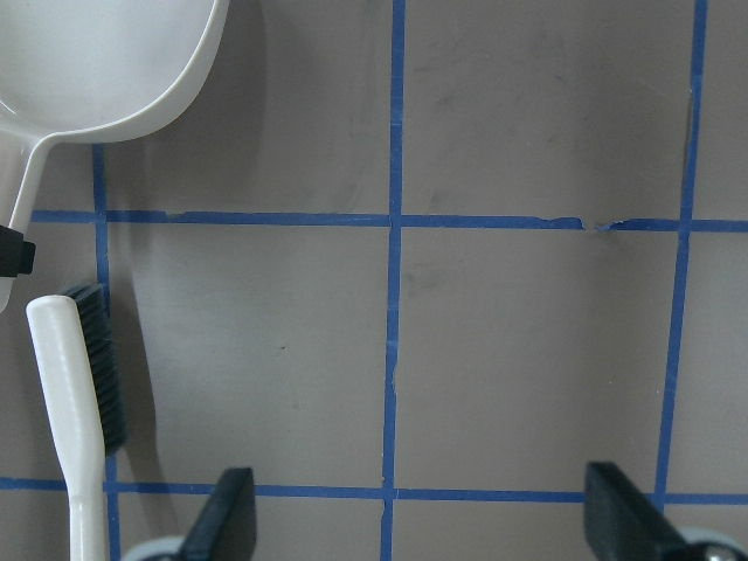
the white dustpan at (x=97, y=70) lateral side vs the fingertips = left
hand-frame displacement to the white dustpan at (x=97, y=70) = 0.237 m to the left, 0.201 m up, 0.293 m forward
